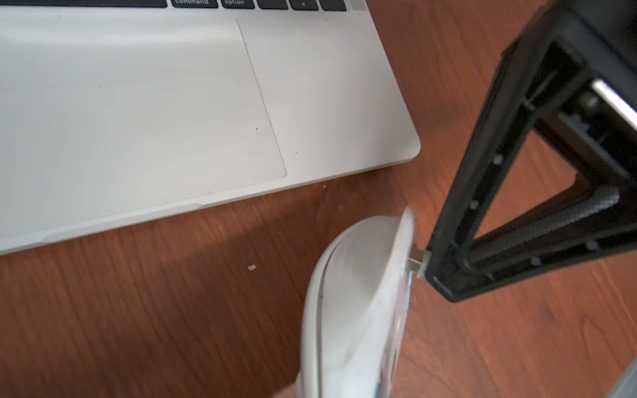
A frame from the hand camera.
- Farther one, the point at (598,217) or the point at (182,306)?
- The point at (182,306) sits farther back.
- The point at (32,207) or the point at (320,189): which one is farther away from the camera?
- The point at (320,189) is more distant.
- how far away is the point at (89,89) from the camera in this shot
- 0.150 m.
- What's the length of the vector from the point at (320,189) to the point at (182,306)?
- I'd say 0.081 m.
